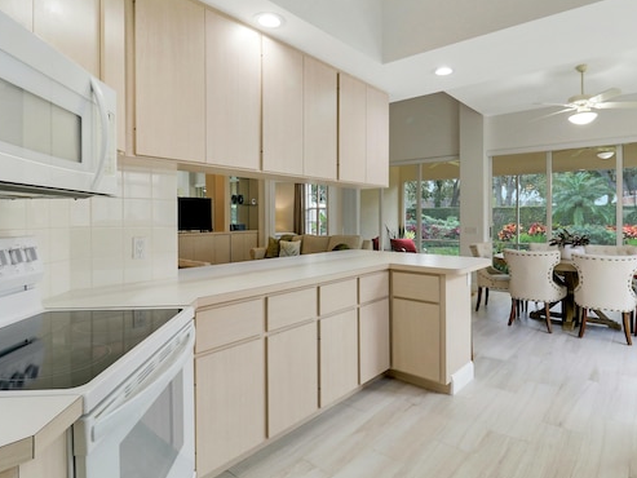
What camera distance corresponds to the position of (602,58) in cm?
392

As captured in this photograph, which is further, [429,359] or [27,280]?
[429,359]

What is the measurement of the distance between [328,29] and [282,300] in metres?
1.59

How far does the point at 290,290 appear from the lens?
1997 mm

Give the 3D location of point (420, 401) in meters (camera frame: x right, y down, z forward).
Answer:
(0.68, 1.08, 2.56)

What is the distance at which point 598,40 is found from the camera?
2.20 m

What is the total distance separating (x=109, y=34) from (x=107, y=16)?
72 millimetres

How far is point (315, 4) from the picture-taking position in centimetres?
213

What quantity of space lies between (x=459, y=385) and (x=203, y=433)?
1824mm

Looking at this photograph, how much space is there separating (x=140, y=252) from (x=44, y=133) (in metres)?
1.04

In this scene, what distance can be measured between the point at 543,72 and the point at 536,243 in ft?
7.58

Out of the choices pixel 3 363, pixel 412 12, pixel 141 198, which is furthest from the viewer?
pixel 412 12

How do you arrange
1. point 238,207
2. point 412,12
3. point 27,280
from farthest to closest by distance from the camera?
point 238,207 > point 412,12 > point 27,280

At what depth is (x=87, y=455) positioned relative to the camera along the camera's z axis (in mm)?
811

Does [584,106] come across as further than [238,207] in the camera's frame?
No

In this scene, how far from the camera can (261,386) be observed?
188 cm

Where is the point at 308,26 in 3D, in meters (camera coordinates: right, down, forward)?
(-0.06, -1.21, 2.13)

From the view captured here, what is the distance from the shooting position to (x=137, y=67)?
170cm

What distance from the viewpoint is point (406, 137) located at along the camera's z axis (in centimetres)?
693

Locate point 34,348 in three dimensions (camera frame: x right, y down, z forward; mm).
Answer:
(-761, 291, 1064)

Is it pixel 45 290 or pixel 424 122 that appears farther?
pixel 424 122

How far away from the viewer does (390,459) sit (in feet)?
6.46

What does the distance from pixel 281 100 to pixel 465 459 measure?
2.25m
